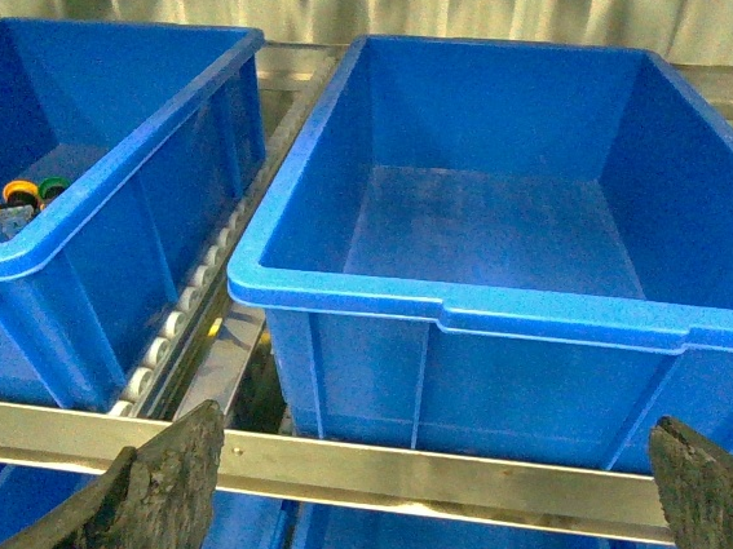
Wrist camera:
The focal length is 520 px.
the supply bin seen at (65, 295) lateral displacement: Left by 21.8 cm.
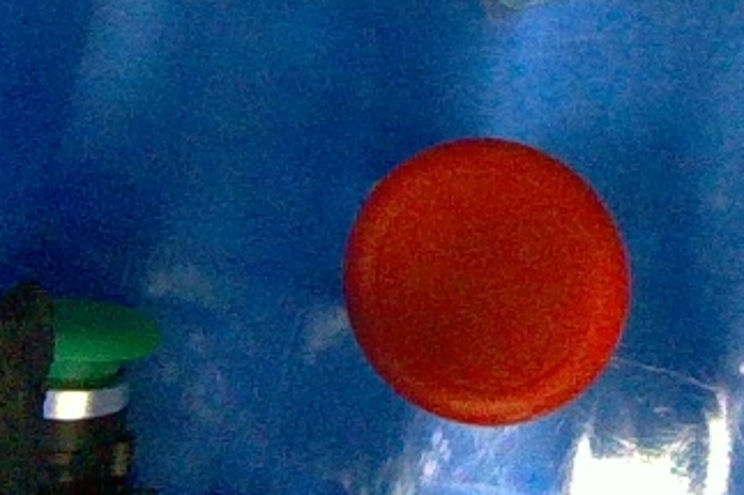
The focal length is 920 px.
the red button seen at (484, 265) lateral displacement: Right by 1.0 cm.
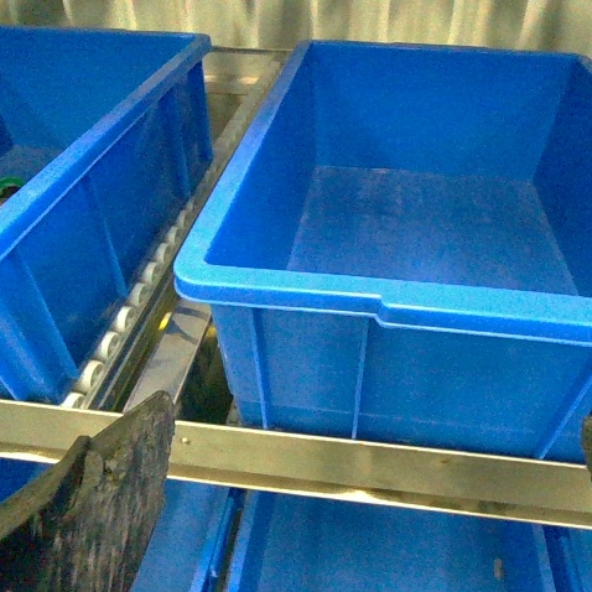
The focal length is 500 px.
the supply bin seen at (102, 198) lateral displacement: Left by 20.8 cm.
